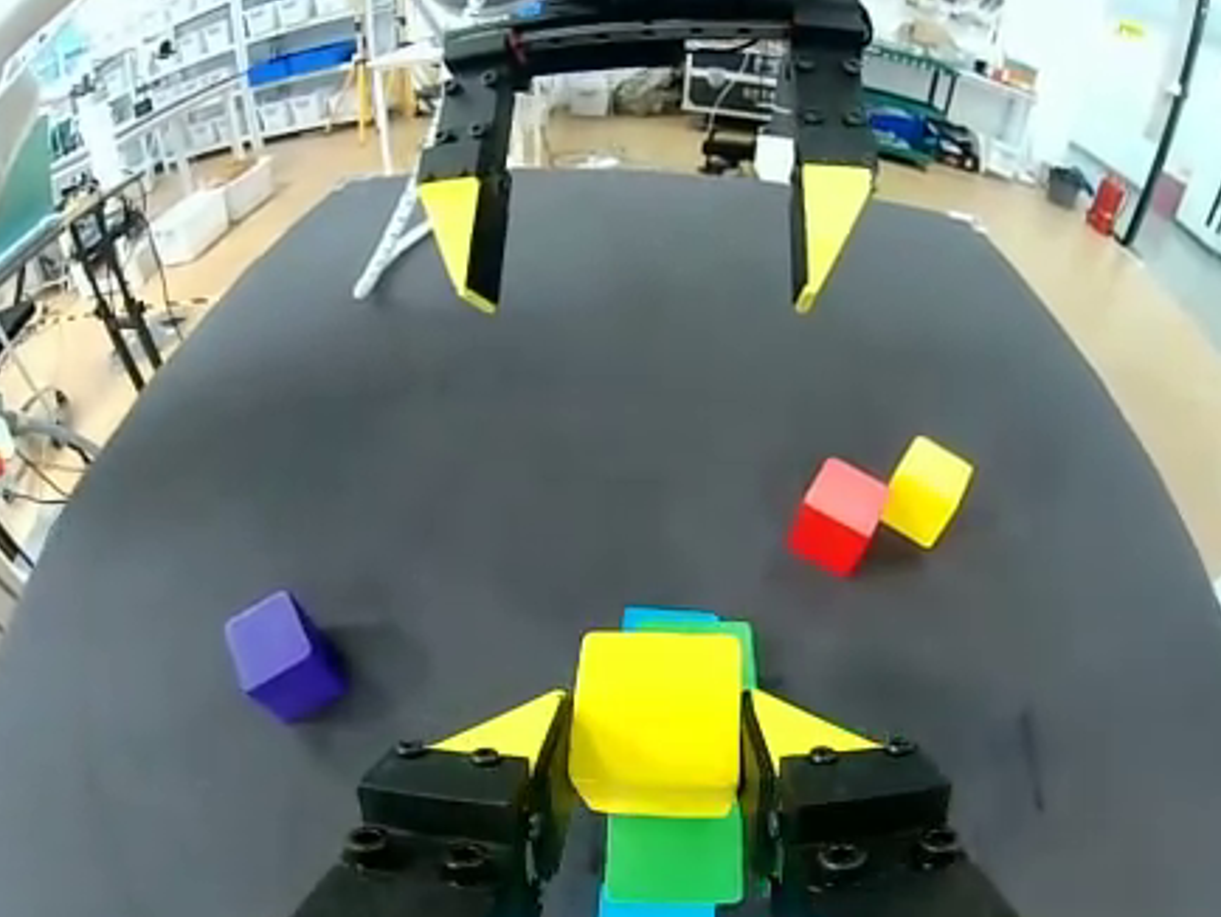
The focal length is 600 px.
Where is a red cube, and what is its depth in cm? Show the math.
Pixel: (842, 504)
Endpoints: (815, 564), (861, 471)
Size in the image = √((861 − 815)² + (564 − 471)²) = 104 px
Actual size ≈ 4.2 cm
Distance = focal length × actual size ÷ size in the image = 600 × 4.2 ÷ 104 = 24.2 cm
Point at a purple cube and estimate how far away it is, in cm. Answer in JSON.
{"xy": [285, 665], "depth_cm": 15.4}
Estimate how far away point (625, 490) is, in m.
0.255
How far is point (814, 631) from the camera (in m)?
0.217
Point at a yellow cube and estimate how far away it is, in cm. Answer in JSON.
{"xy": [654, 701], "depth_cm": 9.6}
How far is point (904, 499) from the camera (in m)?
0.243
